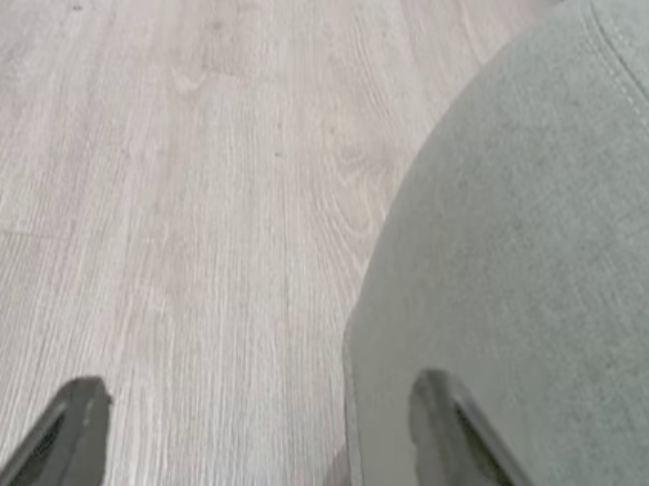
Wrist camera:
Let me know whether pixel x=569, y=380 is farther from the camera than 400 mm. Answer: no
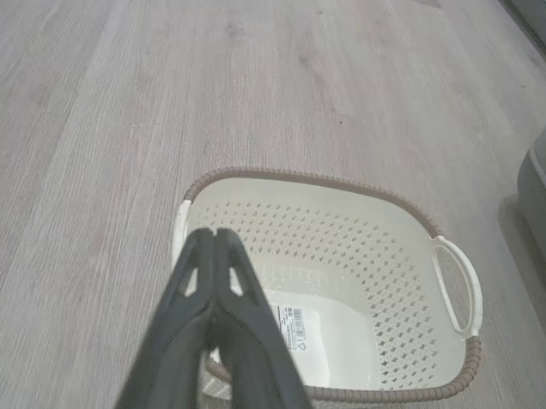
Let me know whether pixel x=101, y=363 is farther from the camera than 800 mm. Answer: no
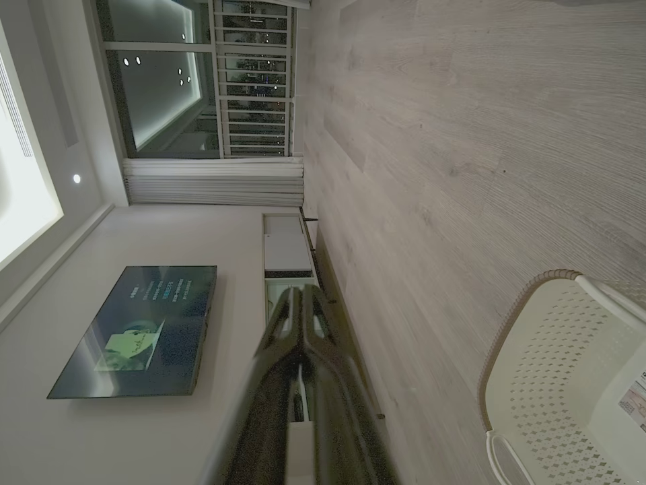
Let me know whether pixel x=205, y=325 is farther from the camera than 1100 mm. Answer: yes
